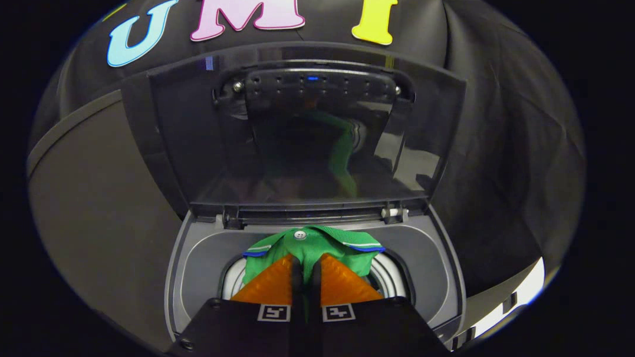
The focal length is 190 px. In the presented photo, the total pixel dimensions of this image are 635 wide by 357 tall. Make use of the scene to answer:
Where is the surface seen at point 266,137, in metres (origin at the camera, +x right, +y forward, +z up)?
(-0.050, 0.182, 0.046)

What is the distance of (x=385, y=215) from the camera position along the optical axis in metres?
0.254

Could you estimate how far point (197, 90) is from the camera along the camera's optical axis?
0.139m

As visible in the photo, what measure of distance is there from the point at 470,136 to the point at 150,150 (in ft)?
3.885

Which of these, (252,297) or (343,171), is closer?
(252,297)

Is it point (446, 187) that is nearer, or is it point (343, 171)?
point (343, 171)

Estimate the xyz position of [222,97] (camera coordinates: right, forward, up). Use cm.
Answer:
(-8.8, 15.0, 8.7)

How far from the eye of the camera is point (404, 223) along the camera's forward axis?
0.246 m

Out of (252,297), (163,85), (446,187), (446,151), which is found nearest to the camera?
(252,297)

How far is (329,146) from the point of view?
195mm

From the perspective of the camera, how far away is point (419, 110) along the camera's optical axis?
176 mm

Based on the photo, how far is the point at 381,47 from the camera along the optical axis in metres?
0.454

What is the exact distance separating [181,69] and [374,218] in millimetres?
313

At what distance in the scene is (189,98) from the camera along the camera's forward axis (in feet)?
0.467

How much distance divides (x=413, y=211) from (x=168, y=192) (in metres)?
0.905

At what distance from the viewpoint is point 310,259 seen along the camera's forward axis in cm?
12.7

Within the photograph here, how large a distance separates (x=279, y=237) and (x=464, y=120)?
0.732 metres

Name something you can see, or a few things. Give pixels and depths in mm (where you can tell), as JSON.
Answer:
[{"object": "raised lid", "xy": [305, 132], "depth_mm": 182}, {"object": "polo shirt", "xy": [314, 248]}]
